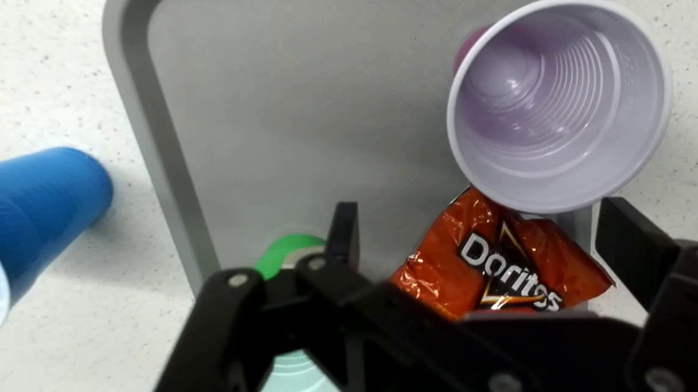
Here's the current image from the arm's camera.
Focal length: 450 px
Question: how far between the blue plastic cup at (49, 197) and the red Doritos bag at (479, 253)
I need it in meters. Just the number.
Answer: 0.27

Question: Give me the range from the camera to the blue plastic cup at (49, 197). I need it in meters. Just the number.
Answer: 0.27

